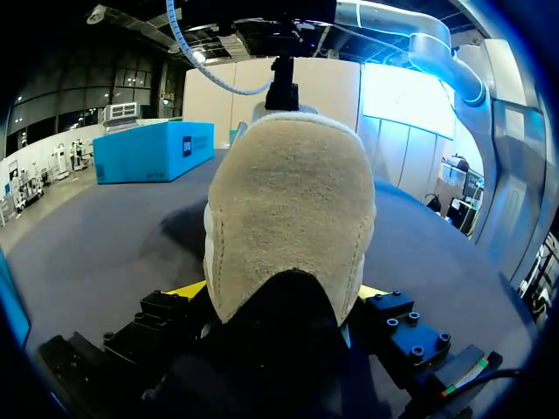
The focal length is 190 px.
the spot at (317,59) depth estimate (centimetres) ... 161.6
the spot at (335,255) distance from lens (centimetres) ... 6.6
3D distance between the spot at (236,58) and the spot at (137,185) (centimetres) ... 480.1
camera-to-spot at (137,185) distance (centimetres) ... 34.6
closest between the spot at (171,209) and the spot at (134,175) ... spot at (171,209)
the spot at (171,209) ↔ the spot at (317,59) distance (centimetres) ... 239.3
